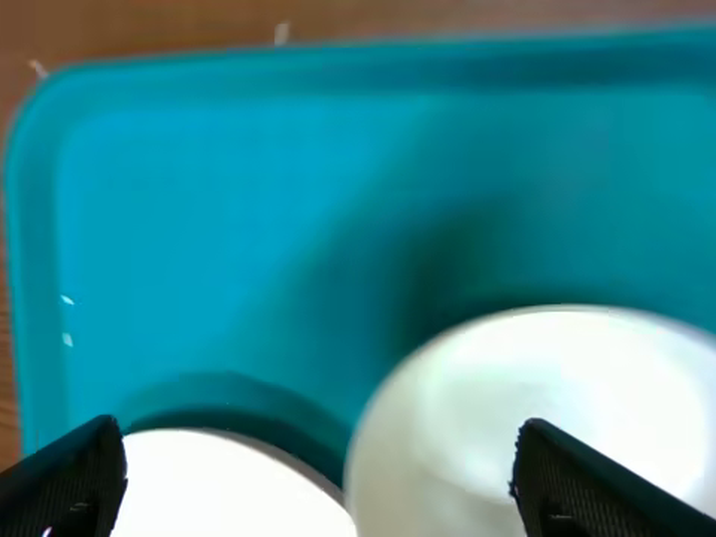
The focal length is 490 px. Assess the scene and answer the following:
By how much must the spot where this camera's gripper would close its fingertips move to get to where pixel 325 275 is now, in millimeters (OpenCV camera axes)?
(-5, -32, 95)

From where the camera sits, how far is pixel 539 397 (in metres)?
0.177

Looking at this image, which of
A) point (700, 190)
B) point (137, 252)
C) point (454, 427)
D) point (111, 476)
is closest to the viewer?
point (111, 476)

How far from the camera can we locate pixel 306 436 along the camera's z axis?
0.200m

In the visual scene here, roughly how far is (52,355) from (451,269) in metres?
0.189

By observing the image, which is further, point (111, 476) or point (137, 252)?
point (137, 252)

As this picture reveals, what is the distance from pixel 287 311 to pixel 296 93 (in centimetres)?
8.5

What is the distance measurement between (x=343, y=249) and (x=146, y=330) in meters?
0.099

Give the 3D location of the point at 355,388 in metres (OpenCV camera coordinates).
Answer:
(-0.001, 0.048, 0.193)

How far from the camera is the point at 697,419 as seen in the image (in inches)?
6.53

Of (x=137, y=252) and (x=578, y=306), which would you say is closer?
(x=578, y=306)

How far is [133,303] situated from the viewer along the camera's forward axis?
211mm

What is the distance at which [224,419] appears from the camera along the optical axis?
208 millimetres

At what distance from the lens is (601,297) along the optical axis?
170 mm

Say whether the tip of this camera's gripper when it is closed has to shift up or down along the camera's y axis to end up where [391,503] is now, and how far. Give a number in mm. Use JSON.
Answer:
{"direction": "down", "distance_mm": 53}

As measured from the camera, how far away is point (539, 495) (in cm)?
8.8

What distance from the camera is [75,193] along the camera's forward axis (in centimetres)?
21.1

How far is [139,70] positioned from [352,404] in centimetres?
16.0

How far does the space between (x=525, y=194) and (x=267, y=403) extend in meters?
0.130

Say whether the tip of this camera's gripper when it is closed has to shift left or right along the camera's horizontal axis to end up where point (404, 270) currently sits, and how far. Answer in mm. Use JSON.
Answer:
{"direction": "right", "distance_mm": 25}

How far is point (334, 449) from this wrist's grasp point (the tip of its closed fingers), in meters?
0.111

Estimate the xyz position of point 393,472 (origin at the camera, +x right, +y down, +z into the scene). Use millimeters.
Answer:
(13, 76, 181)

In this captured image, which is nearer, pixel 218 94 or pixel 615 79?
pixel 615 79

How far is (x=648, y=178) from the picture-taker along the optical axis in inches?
6.41

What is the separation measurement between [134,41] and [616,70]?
7.24 inches

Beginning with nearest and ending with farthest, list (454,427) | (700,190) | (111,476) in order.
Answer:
(111,476)
(700,190)
(454,427)

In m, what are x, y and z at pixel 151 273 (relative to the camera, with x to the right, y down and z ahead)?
(-0.092, 0.002, 0.208)
